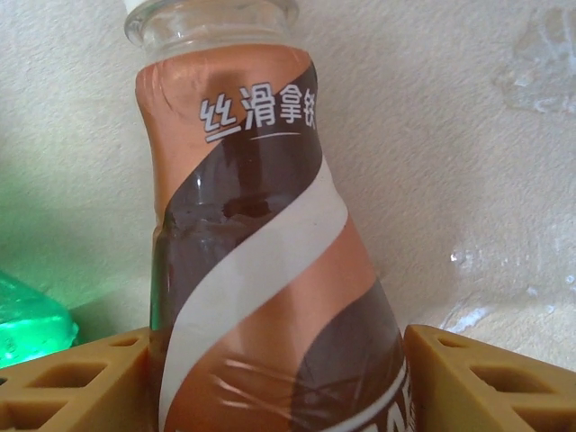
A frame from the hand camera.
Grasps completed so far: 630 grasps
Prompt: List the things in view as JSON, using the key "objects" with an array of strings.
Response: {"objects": ["bottle with a brown, orange and white label", "translucent green object", "two yellow gripper fingers", "pale surface", "clear shiny patches on the right"]}

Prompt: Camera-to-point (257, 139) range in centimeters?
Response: 6.3 cm

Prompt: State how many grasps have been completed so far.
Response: So far, 630 grasps have been completed.

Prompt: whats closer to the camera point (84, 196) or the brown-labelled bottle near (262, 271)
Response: The brown-labelled bottle near (262, 271)

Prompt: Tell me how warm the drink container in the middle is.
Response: I can't tell its temperature from a photo.

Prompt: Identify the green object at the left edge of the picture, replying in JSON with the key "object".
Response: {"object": "shiny translucent green item, possibly a bottle, only partly in view"}

